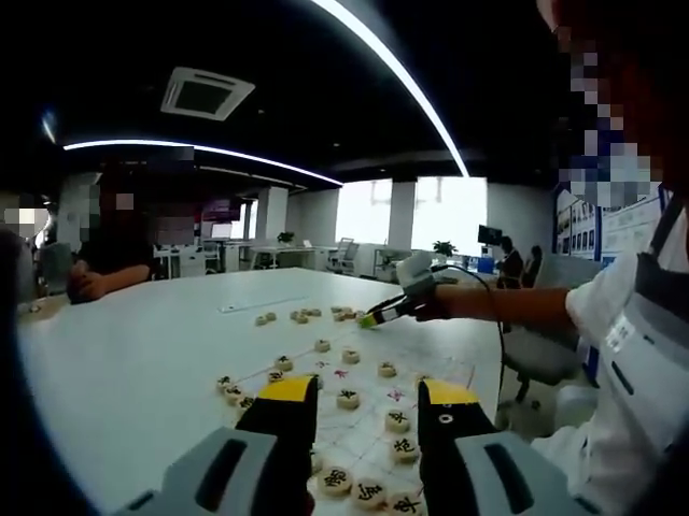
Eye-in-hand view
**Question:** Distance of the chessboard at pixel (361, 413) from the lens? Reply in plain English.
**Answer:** The chessboard at pixel (361, 413) has a depth from the camera of 21.9 cm.

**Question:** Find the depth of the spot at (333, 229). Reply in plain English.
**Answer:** The camera is separated from the spot at (333, 229) by 623.3 cm.

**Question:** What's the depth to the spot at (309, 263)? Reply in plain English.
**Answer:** The camera sees the spot at (309, 263) at a depth of 445.9 cm.

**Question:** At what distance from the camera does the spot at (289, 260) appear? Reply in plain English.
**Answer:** Measured from the camera, the spot at (289, 260) is 435.6 cm away.

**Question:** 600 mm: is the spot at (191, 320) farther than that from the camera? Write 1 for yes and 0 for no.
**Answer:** 0

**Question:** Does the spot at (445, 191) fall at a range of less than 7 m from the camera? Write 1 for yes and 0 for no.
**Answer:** 1

